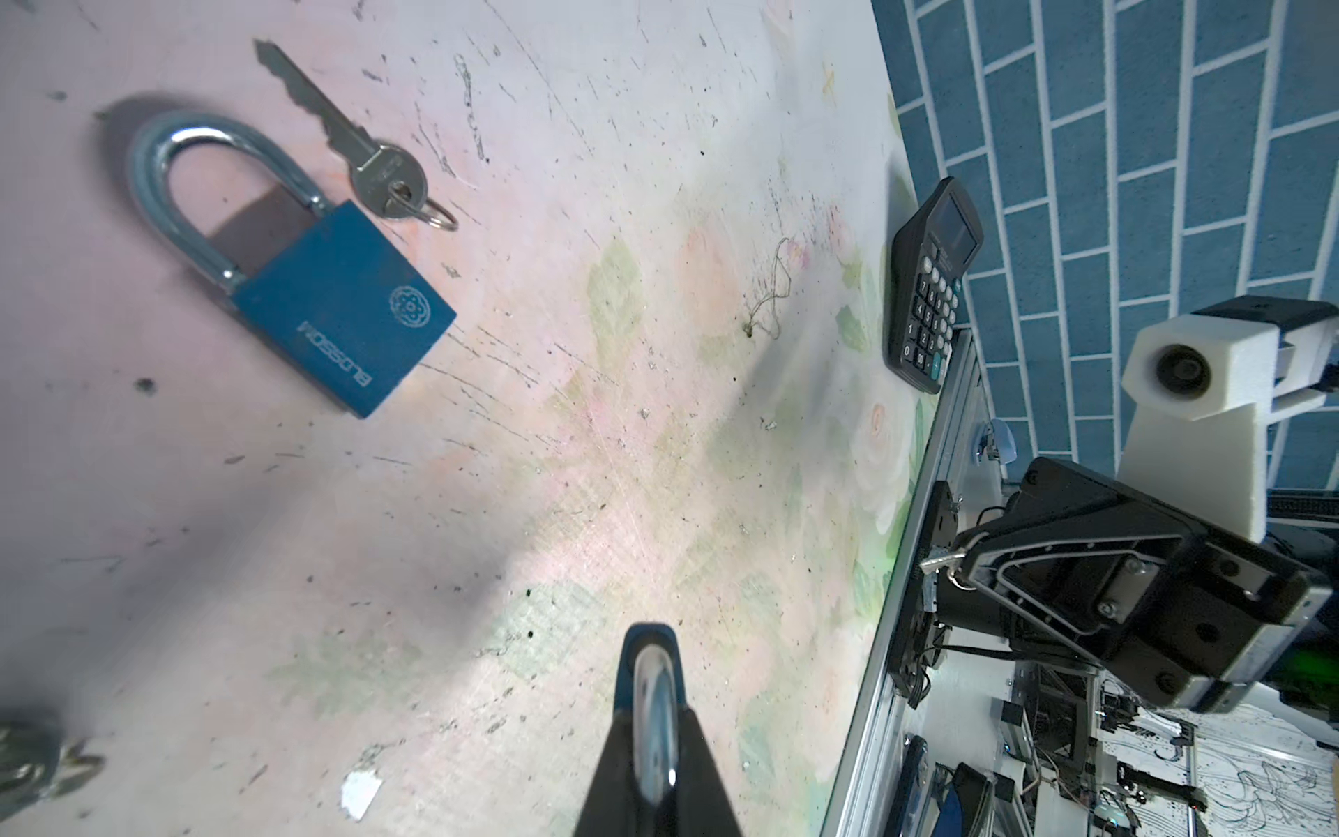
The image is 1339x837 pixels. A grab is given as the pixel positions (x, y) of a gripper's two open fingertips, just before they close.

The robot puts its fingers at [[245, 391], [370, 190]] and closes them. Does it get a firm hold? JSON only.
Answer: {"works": true}

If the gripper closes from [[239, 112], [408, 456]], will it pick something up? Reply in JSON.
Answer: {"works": true}

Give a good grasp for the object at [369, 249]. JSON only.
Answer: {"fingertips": [[226, 386], [410, 225]]}

